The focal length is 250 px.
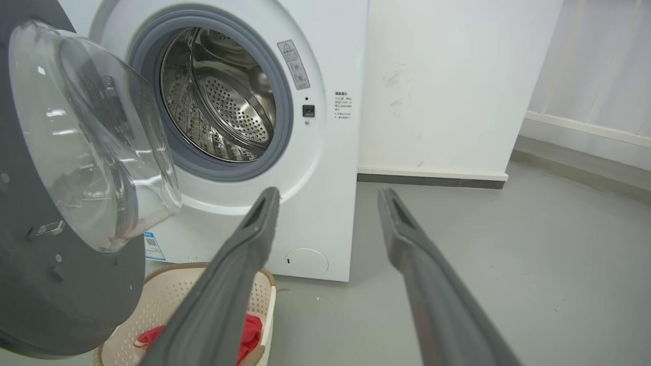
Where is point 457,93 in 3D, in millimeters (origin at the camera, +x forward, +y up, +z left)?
(951, 337, -518)

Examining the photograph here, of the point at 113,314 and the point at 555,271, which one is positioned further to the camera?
the point at 555,271

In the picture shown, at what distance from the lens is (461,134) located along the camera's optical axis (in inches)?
40.28

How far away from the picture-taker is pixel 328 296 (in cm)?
67.7

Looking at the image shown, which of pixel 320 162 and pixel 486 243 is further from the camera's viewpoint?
pixel 486 243

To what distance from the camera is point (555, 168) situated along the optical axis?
1249 mm

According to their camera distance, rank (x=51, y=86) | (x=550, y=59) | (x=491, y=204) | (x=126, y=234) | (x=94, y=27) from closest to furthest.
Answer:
(x=51, y=86)
(x=126, y=234)
(x=94, y=27)
(x=491, y=204)
(x=550, y=59)

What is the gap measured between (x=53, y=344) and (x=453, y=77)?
1.154 m

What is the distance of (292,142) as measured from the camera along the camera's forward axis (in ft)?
1.665

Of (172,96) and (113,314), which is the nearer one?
(113,314)

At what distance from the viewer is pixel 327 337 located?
58.1 cm

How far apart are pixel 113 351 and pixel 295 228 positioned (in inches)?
15.89

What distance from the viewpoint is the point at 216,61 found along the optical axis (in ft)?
2.660

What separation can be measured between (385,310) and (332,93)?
54.5cm

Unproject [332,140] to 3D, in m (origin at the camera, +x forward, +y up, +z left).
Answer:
(0.473, 0.077, -0.019)

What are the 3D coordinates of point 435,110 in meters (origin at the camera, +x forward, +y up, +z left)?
(0.989, 0.284, -0.449)

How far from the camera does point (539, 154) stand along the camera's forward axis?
1320 mm

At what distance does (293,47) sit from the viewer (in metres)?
0.418

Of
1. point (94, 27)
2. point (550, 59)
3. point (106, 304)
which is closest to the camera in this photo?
point (106, 304)

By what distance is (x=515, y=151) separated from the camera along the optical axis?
1374mm

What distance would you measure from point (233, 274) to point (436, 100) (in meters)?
1.071

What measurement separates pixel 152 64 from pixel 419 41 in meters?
0.835

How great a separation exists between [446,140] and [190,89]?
0.991 m
